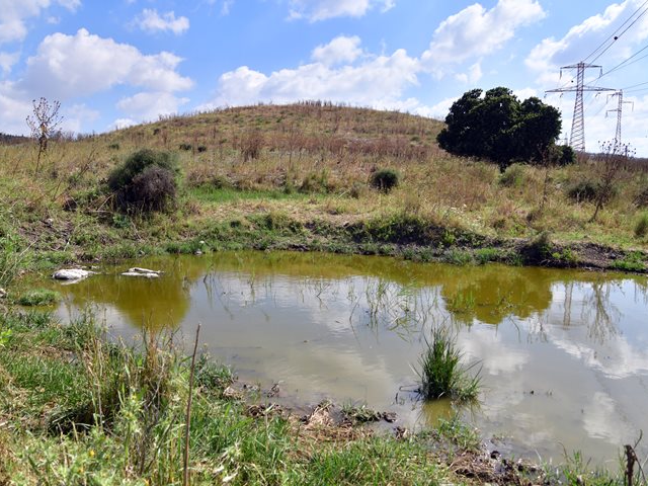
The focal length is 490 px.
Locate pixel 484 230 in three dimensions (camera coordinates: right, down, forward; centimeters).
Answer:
(439, -35, 1342)

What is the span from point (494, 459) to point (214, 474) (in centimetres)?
251

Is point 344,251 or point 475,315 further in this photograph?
point 344,251

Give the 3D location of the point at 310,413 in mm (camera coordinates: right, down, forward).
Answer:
(-131, 1636, 4724)

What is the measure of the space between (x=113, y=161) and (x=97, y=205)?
14.9 ft

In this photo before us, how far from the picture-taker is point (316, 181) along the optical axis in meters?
18.6

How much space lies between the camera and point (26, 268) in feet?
30.7

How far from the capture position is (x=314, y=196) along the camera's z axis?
671 inches

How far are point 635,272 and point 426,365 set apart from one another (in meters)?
8.58

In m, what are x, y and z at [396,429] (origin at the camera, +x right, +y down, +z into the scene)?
(0.66, 1.69, 4.45)

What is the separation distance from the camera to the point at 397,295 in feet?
28.3

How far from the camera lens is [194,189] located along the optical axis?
57.1ft

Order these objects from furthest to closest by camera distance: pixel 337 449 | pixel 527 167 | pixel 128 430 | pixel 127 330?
pixel 527 167 → pixel 127 330 → pixel 337 449 → pixel 128 430

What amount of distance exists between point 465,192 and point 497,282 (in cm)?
636

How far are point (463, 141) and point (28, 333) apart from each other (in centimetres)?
2312

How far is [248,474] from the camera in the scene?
301cm

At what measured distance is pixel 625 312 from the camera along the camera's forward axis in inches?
332

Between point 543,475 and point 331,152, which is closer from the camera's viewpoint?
point 543,475

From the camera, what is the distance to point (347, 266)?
1176 cm

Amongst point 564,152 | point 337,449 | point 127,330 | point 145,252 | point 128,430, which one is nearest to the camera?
point 128,430

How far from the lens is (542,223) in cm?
1390

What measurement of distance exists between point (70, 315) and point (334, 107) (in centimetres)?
4084

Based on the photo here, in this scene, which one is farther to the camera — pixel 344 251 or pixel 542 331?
pixel 344 251
